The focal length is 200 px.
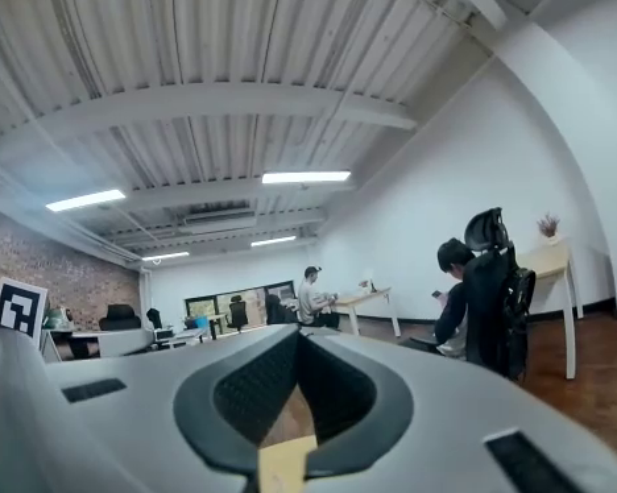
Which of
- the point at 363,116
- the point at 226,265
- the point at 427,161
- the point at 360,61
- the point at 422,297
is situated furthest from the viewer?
the point at 226,265

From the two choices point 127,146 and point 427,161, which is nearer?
point 127,146

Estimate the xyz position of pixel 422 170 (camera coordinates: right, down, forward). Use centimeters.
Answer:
(155.7, -99.7, 239.0)

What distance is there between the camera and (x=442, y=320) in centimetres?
92.3

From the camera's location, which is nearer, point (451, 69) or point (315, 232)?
point (451, 69)

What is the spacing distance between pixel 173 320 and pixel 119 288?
5.329 ft

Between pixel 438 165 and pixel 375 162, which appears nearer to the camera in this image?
pixel 438 165

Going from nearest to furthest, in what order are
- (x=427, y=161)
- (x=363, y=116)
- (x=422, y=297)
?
(x=363, y=116) < (x=427, y=161) < (x=422, y=297)

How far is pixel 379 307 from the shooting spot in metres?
3.864

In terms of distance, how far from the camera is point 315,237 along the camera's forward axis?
17.244 ft

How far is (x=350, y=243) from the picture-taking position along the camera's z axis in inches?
172.41

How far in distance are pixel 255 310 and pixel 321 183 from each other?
3.434 metres

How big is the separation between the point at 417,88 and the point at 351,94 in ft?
3.070

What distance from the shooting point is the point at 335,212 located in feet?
15.344

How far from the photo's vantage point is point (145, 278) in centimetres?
416.7

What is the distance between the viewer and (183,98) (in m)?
1.247

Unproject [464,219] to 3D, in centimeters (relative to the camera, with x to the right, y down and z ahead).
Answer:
(185.0, -28.2, 202.2)

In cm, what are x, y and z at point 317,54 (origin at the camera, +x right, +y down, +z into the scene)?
(9.6, -171.9, 133.7)

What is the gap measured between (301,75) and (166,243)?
4.479 metres

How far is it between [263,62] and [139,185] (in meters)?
2.493

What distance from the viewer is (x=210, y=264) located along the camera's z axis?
477.2 cm

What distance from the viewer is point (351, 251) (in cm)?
438.0

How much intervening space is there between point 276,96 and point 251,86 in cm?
25.9
